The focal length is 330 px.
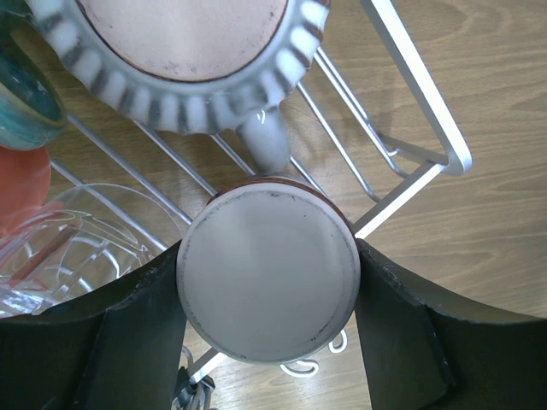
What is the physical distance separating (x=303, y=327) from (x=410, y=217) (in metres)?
0.211

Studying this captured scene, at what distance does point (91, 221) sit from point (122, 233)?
0.021 meters

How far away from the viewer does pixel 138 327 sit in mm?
87

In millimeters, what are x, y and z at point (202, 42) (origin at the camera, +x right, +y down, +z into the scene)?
(-21, -48, 96)

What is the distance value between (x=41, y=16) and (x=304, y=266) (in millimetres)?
109

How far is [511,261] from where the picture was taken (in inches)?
13.88

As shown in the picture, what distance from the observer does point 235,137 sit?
22.8 centimetres

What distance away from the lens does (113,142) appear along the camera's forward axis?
0.214 meters

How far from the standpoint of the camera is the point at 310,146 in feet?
0.819

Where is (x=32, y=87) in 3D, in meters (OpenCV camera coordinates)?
(-0.087, -0.043, 0.118)

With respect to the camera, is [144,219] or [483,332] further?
[144,219]

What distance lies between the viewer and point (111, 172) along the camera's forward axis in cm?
21.9

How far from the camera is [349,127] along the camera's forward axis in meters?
0.252

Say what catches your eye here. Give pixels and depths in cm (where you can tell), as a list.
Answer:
- dark teal mug (24,96): 11.4 cm
- white ribbed mug (188,51): 9.7 cm
- cream cup (267,272): 11.7 cm
- red mug (19,186): 13.9 cm
- rack (418,113)
- clear glass (85,243)

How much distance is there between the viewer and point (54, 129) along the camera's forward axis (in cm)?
12.2

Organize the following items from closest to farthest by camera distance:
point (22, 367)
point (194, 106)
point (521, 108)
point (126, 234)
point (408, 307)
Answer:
1. point (22, 367)
2. point (408, 307)
3. point (194, 106)
4. point (126, 234)
5. point (521, 108)

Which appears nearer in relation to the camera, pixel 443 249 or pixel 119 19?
pixel 119 19

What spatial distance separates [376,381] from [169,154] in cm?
18.0
